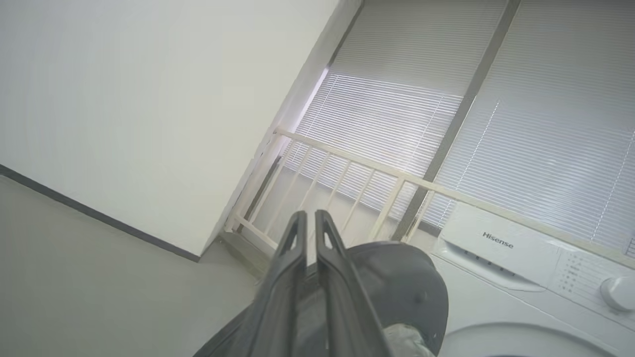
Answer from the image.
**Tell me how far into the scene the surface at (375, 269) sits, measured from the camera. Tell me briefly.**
Roughly 238 mm from the viewpoint.

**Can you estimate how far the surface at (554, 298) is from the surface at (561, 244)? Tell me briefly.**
Around 103 mm.

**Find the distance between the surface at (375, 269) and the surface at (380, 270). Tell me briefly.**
About 5 mm, straight-line.

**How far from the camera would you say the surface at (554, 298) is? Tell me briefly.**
About 408 mm from the camera.

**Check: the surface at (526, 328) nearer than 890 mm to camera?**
yes

